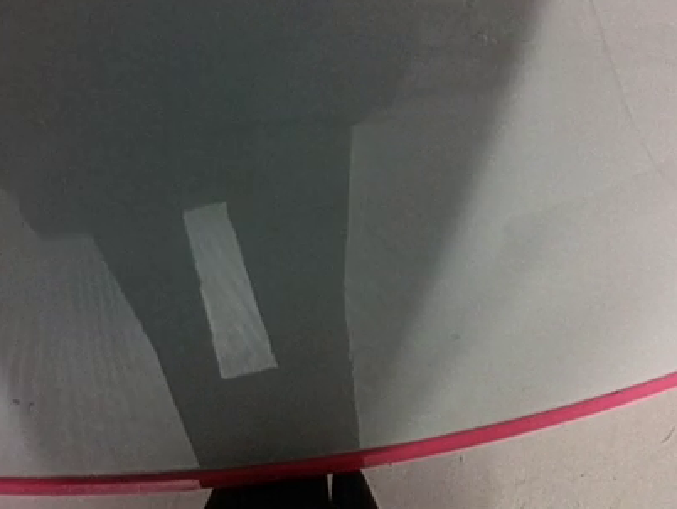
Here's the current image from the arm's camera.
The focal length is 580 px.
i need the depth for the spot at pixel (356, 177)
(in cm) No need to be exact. The depth is 6 cm.
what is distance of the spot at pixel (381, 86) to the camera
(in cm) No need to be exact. About 5 cm from the camera.
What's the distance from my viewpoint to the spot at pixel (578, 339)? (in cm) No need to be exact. Close to 9 cm.
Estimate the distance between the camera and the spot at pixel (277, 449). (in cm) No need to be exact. Roughly 9 cm.
